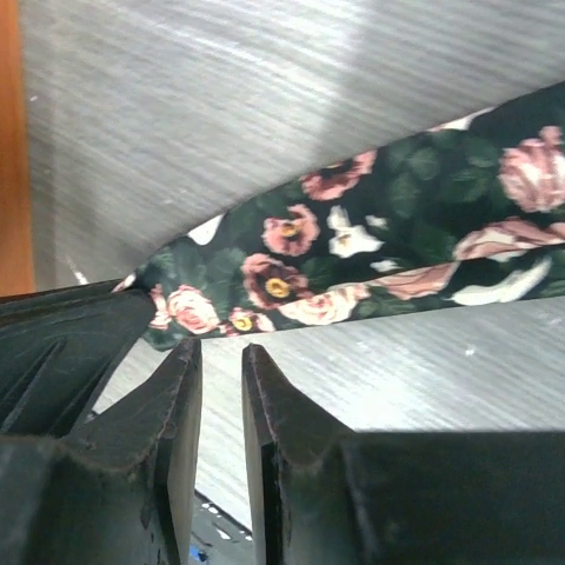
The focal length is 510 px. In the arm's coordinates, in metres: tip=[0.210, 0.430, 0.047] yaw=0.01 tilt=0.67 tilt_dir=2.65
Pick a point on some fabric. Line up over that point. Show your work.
Fabric: at (560, 197)
Where the gripper would land: (260, 313)
Gap right in the picture: about 0.069 m
Gap up in the picture: about 0.056 m
Picture right, in the arm's axes = (cos(yaw), sin(yaw)) = (cos(0.01), sin(0.01)) = (1.000, 0.010)
Picture up, in the arm's axes = (-sin(yaw), cos(yaw)) = (-0.010, 1.000)
Move = gap right * picture right + gap up * picture up = 0.069 * (1.000, 0.010) + 0.056 * (-0.010, 1.000) = (0.068, 0.057) m
Target = tip + move = (0.210, 0.430) + (0.068, 0.057) = (0.278, 0.487) m
Length of the move = sqrt(0.068^2 + 0.057^2) = 0.089 m
Lined up before moving (within 0.02 m)? 0.089 >= 0.02, so no
